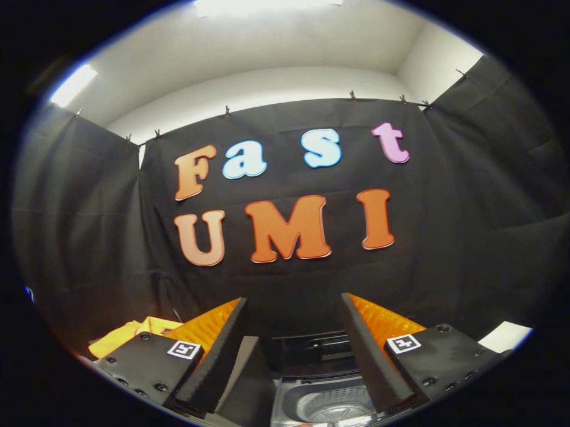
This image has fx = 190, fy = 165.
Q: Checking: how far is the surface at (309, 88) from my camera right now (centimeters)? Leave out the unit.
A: 108.7
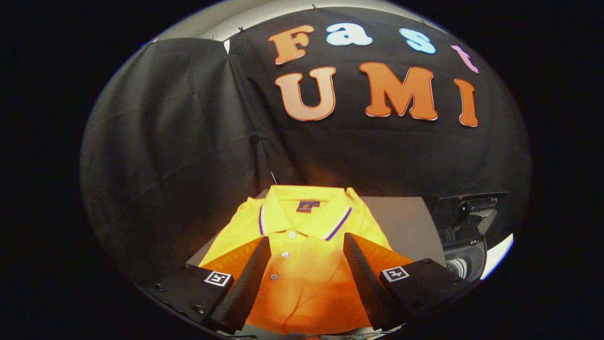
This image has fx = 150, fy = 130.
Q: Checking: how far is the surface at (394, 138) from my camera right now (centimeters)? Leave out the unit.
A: 63.5
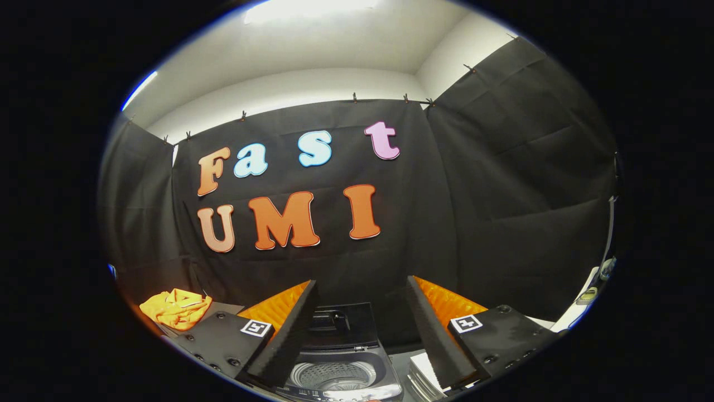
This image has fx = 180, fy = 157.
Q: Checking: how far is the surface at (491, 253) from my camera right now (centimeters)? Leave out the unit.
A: 76.2
